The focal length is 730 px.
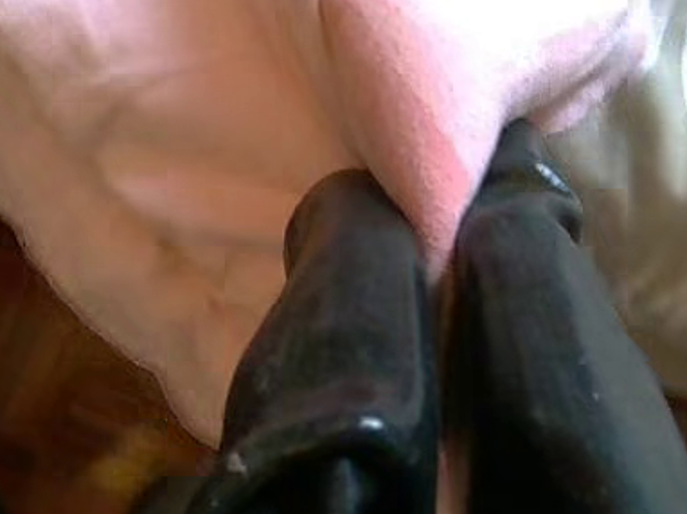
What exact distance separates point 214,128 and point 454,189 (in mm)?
54

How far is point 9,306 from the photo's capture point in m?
0.70

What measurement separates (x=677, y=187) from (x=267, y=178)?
0.23 meters

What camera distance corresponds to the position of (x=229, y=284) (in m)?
0.13

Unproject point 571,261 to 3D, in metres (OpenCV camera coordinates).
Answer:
(0.020, 0.000, 0.062)

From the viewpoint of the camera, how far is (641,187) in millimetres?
290

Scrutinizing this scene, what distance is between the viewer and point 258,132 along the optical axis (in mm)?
106

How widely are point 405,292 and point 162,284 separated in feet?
0.29

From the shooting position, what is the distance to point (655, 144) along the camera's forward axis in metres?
0.28

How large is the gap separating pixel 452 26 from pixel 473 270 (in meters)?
0.02

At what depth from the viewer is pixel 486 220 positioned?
66mm

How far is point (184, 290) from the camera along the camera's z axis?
139 millimetres

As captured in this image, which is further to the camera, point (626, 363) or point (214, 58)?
point (214, 58)

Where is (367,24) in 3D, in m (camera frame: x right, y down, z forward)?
(0.002, -0.022, 0.068)

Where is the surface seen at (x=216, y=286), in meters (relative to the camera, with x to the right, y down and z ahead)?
(-0.023, 0.006, 0.134)

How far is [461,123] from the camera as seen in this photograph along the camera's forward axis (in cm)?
6.8

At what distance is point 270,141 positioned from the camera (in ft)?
0.34
